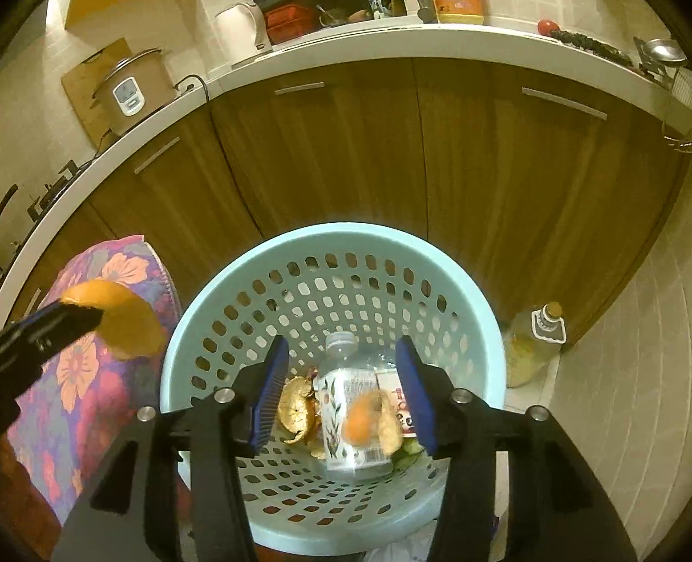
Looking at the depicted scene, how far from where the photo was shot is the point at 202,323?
0.782 ft

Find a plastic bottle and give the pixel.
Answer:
(341, 415)

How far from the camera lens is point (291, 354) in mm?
358

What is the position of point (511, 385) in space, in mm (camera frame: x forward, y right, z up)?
(661, 489, -309)

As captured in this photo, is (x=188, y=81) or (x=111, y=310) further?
(x=188, y=81)

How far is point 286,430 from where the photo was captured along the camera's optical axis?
0.328 metres

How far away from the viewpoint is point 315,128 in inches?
21.58

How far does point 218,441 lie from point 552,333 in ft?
2.094

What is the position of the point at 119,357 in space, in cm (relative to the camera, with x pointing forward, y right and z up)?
(15.6, -17.9, -6.1)

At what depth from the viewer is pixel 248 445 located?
6.3 centimetres

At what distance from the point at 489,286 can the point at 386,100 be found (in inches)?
19.94

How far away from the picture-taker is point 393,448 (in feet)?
0.781

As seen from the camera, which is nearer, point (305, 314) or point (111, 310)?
point (111, 310)

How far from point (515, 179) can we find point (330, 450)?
50.3 cm

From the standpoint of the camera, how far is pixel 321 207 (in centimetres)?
77.8

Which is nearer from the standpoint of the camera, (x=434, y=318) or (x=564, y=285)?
(x=434, y=318)

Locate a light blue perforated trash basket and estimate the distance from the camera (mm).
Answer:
(214, 285), 247 mm

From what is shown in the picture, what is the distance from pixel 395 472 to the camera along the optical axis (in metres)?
0.242

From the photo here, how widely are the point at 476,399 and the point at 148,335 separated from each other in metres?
0.243
